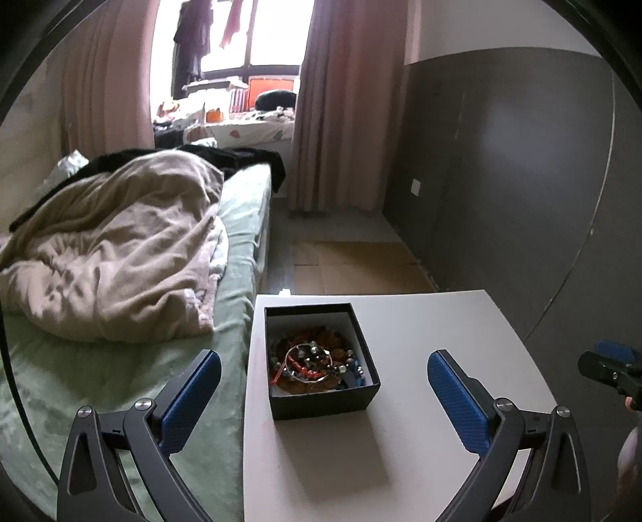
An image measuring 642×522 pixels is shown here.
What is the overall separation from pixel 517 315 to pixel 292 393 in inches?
31.33

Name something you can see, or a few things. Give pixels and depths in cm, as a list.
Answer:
- white table (421,341): 33.0 cm
- crumpled beige blanket (116,249): 33.5 cm
- bed (237,225): 58.2 cm
- open black box (321,361): 25.0 cm

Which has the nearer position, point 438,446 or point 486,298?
point 438,446

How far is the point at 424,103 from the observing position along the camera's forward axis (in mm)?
1053

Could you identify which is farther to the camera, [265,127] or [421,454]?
[265,127]

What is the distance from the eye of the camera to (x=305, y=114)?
123.8 cm

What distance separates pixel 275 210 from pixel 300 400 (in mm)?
1646

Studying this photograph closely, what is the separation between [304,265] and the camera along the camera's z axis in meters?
1.22

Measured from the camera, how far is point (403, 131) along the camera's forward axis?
135.1cm

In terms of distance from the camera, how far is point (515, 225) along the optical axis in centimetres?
64.0

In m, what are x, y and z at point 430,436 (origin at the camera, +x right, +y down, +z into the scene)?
(0.120, 0.176, 0.217)

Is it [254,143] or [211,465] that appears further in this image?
[254,143]

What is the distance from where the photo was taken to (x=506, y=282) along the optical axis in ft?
2.29

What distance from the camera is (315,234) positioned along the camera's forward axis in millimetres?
1477

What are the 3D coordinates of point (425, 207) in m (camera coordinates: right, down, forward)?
(0.556, -0.390, 1.225)

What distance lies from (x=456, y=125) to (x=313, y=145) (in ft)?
2.76

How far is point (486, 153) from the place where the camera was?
0.72 meters

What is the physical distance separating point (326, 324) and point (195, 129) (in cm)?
167.6
